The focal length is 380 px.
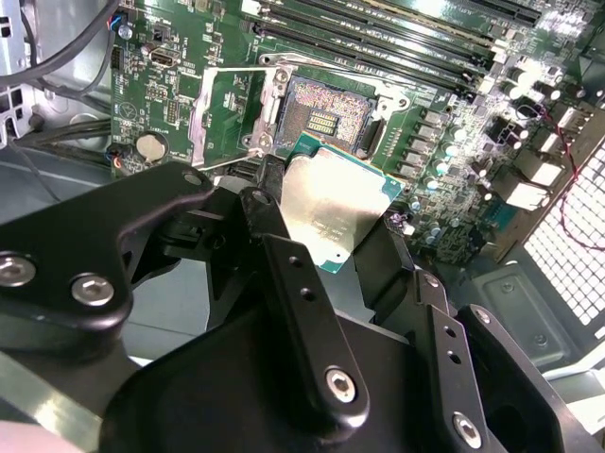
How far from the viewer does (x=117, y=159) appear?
0.848ft

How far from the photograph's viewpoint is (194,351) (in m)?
0.07

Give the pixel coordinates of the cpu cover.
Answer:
[205, 108]

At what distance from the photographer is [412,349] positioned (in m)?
0.09

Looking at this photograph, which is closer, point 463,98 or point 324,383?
point 324,383

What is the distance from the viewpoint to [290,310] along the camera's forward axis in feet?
0.24

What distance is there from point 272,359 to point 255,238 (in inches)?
1.33

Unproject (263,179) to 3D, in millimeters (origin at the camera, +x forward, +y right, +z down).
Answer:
(129, -13, -15)

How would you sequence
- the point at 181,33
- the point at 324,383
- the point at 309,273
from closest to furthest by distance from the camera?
1. the point at 324,383
2. the point at 309,273
3. the point at 181,33

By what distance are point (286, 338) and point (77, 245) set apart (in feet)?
0.14

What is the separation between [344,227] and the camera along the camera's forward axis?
15.1cm

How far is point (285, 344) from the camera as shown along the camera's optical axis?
70 millimetres

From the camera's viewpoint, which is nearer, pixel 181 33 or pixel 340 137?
pixel 181 33

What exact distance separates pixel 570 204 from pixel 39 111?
0.38m

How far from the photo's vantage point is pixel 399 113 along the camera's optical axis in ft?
0.84

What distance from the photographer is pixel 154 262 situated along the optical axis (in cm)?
10.4

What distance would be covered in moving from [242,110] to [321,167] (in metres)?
0.14

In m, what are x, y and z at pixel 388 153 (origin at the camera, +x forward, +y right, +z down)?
(0.271, 0.063, -0.052)
